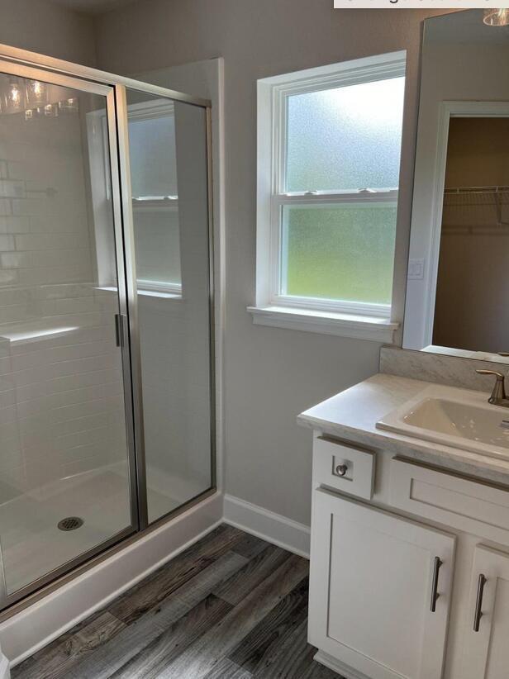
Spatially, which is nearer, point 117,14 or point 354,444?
point 354,444

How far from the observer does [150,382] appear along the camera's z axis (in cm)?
229

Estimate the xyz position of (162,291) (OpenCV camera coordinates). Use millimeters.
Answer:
(-415, -218, 2303)

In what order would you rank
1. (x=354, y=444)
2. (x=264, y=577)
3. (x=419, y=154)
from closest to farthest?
(x=354, y=444) < (x=419, y=154) < (x=264, y=577)

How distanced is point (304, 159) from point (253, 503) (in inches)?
63.8

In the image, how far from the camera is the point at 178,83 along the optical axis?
91.8 inches

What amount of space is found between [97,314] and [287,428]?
102cm

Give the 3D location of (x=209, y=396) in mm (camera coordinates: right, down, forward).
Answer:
(-222, 284, 2525)

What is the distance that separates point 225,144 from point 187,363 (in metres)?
1.01

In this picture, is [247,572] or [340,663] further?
[247,572]

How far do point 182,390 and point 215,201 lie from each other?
899 mm

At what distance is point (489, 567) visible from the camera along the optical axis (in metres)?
1.28

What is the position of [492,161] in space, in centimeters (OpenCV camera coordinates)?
(77, -58, 165)

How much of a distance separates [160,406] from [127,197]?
94 cm

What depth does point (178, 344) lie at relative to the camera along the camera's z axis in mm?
2402

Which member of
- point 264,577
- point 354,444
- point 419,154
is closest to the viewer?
point 354,444

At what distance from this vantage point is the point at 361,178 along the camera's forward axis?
2043 mm

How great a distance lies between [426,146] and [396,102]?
0.94 feet

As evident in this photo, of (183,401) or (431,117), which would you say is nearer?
(431,117)

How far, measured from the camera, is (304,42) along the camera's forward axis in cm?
195

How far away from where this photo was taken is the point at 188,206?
234cm

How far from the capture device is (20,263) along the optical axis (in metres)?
2.22

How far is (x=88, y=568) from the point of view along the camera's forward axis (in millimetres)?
2014
